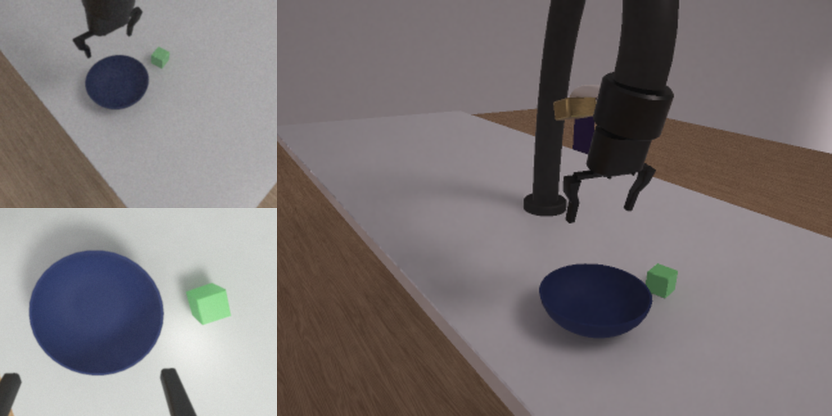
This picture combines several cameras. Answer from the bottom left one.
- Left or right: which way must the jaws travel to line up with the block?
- Right.
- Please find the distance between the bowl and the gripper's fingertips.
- 14.1cm.
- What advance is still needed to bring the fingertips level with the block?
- 10.7cm.
